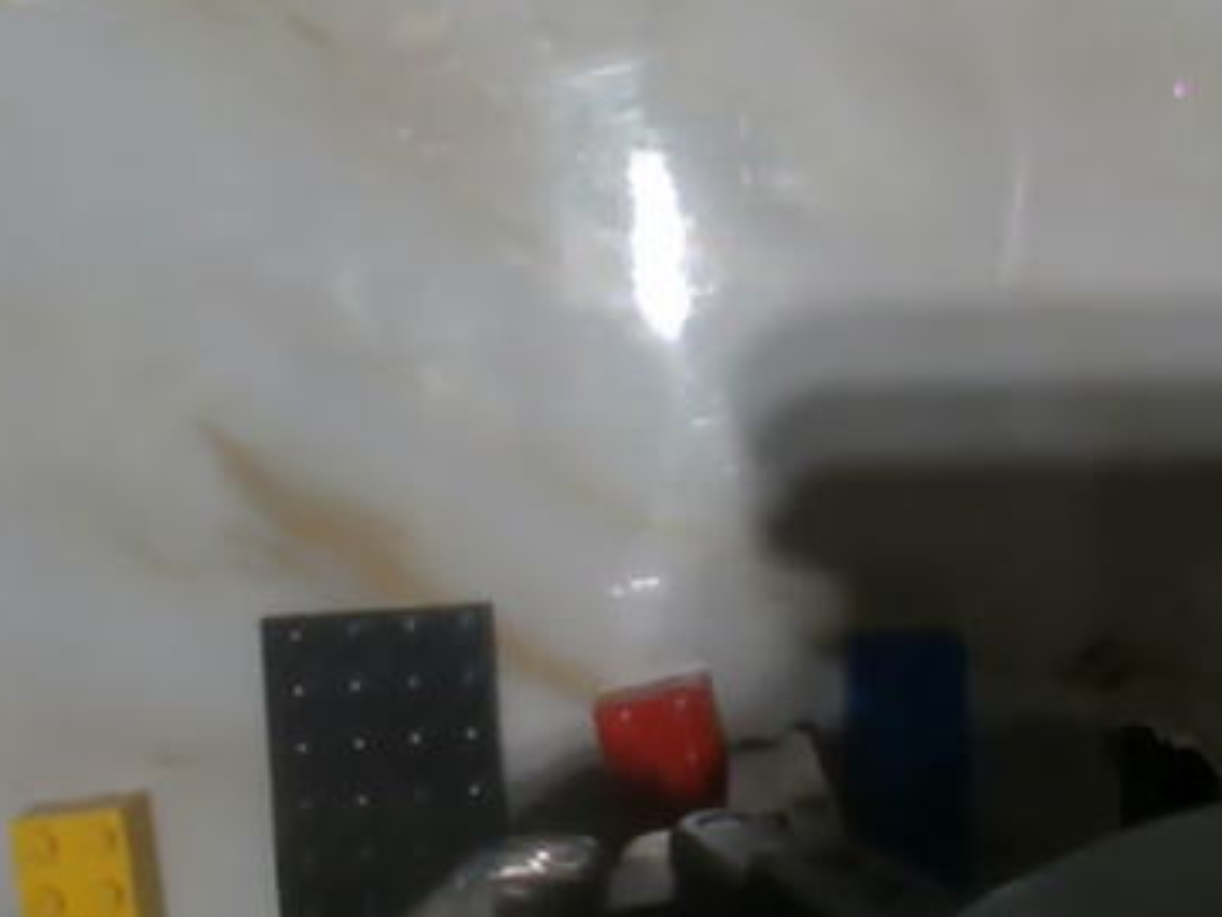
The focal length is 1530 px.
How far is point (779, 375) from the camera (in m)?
0.217
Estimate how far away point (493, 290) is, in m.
0.217
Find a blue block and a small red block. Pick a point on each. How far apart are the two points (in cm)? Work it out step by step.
Blue block: pixel (908, 748), depth ≈ 21.4 cm
Small red block: pixel (660, 738), depth ≈ 21.4 cm
Gap across the image ≈ 3.4 cm
Depth gap = 21.4 - 21.4 = 0.0 cm
Distance = √(gap across the image² + depth gap²) = √(3.4² + 0.0²) = 3.4 cm
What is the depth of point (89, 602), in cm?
21.8
